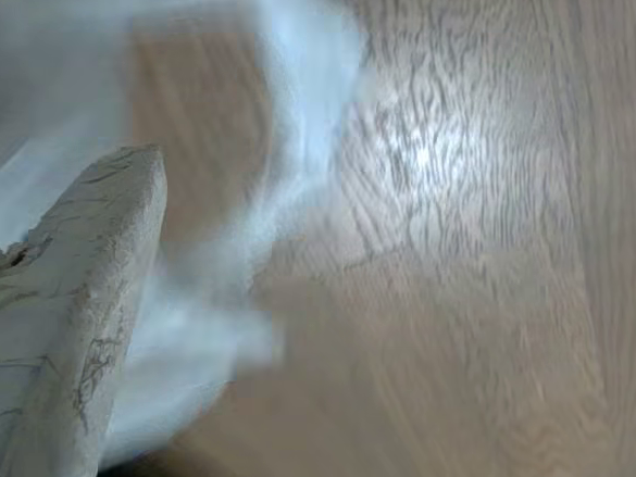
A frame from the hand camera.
Which has the larger depth value, point column 427, row 359 or point column 327, row 40?
Answer: point column 427, row 359
By how much does the camera's distance to point column 358, row 165 exceed its distance to point column 42, row 1? Measure in inches.
Answer: About 4.1in further away.
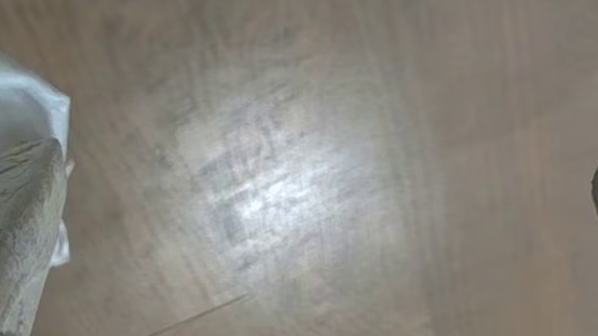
Which has the larger depth value, point column 214, row 174 or point column 25, row 3?
Answer: point column 214, row 174
By how much does the camera's distance to point column 196, row 195 exceed its distance to point column 141, row 5? Measure in inches.
Answer: About 3.4in further away.
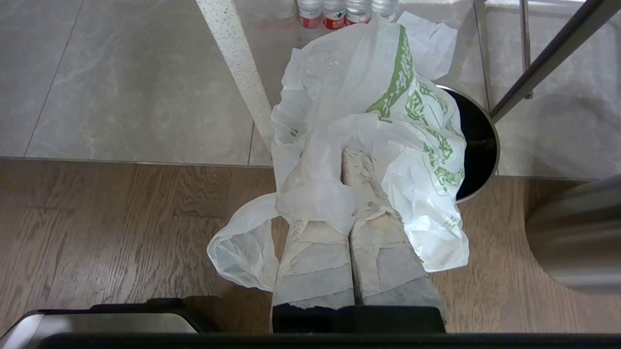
Which has the larger depth value, the dark wood-plank floor near column 96, row 228 or the steel bin near column 481, row 146?
Answer: the dark wood-plank floor
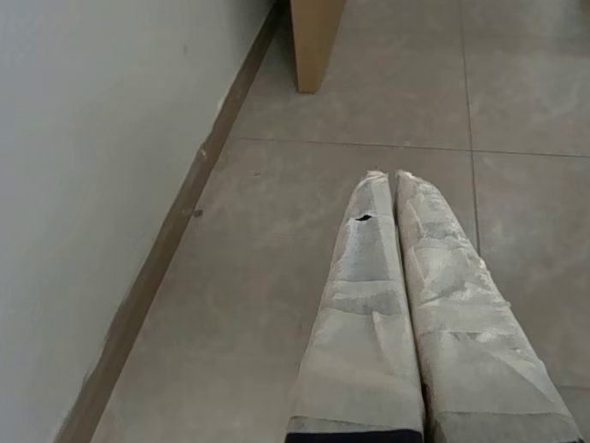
Which has the larger depth value, point column 295, row 105 or point column 116, row 53?
Answer: point column 295, row 105
